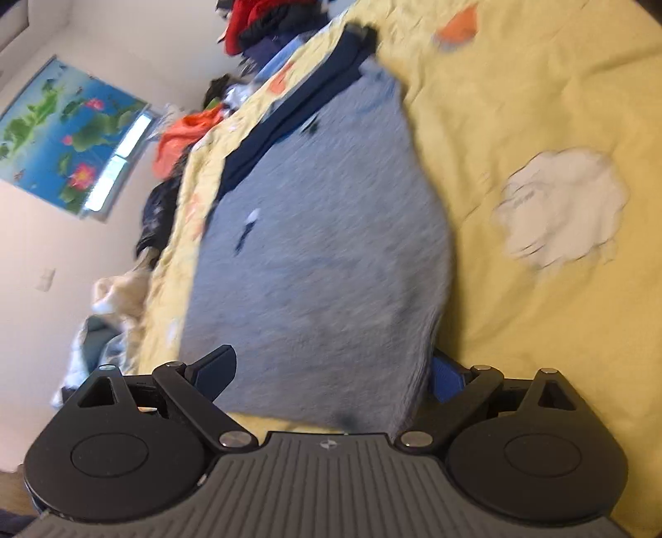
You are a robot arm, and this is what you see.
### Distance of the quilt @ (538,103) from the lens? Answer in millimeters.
134mm

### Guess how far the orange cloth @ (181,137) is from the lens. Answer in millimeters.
1050mm

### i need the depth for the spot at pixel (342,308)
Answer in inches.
7.9in

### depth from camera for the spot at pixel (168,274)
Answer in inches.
27.6in

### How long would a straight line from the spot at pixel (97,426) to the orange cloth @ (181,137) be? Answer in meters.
1.286m

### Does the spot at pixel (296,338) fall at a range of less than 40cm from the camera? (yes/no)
Yes

